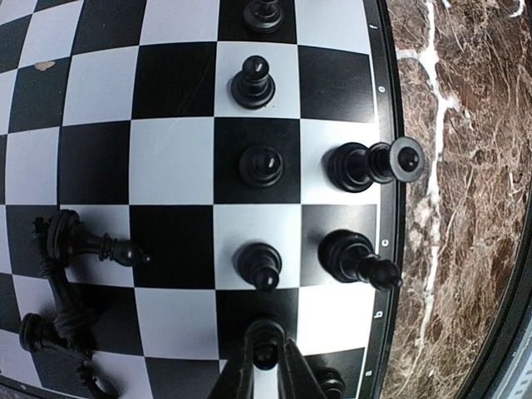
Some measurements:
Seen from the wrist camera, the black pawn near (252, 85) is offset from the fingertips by 0.5 cm left.
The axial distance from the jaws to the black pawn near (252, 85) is 3.0 cm.
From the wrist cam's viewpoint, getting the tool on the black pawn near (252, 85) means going up.
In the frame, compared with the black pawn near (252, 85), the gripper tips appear lower.
